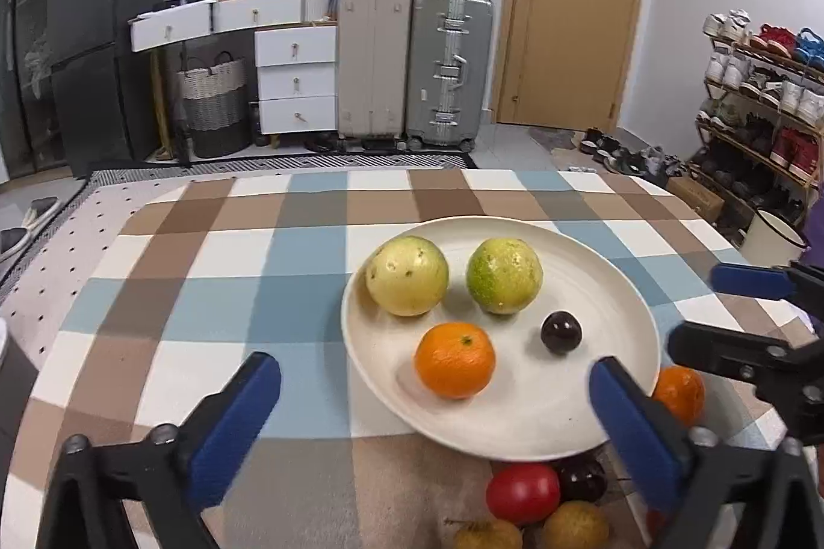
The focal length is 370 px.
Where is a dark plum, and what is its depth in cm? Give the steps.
Position in the image: (561, 332)
Edge pixels: (543, 344), (578, 321)
Size in pixels = sqrt((578 - 543)**2 + (344 - 321)**2) = 42 px
Physical size ~ 2.8 cm
Depth = focal length * physical size / size in pixels = 370 * 2.8 / 42 = 24.7 cm
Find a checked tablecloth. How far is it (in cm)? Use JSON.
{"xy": [233, 263], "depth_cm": 30.1}
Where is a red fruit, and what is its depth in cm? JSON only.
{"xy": [522, 493], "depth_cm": 14.4}
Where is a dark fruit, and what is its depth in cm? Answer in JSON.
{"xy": [582, 477], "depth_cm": 15.3}
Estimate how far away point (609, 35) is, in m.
2.11
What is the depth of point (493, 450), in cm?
17.2
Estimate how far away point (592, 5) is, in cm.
196.8
